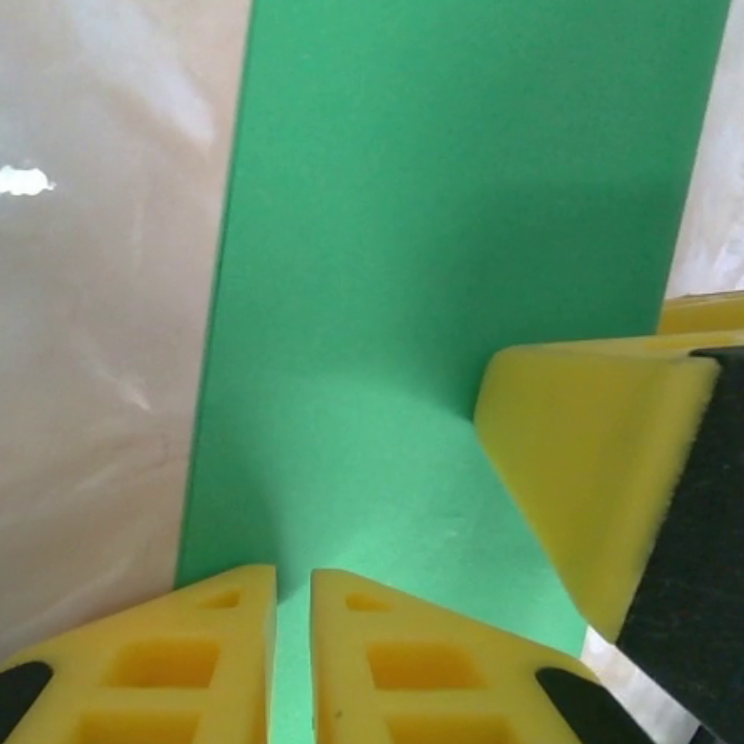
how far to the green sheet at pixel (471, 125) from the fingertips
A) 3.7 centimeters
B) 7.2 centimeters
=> B)
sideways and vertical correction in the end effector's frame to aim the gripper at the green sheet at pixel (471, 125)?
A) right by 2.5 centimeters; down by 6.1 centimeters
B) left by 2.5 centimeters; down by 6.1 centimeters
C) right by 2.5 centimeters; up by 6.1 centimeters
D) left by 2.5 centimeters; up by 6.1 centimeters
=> C)
